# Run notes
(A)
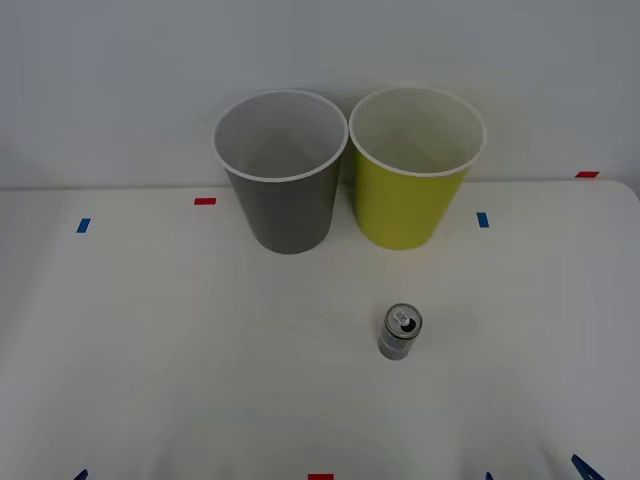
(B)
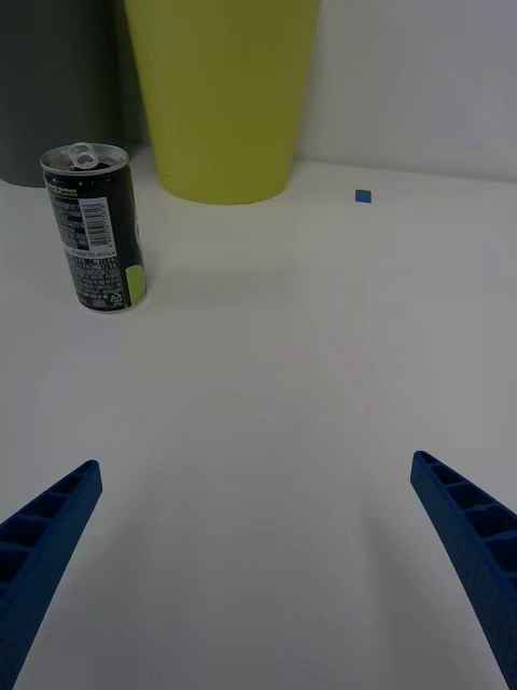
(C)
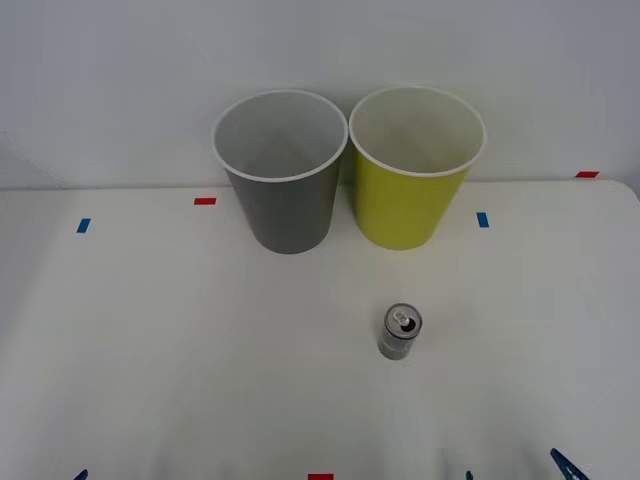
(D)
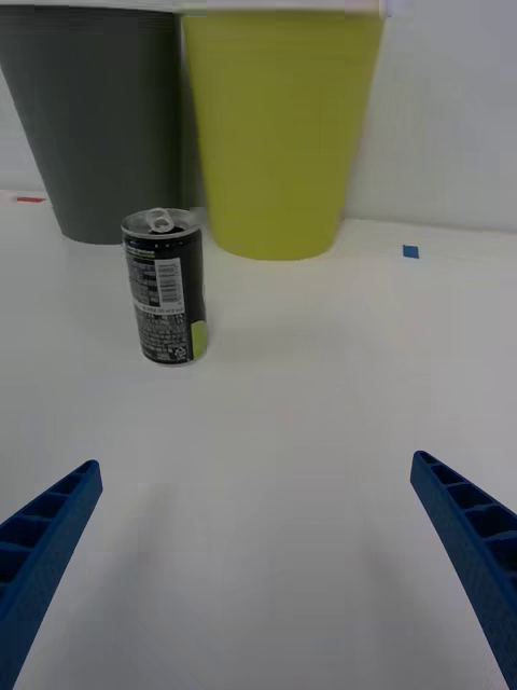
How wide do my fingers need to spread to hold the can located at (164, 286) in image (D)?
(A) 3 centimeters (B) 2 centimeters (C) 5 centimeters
C
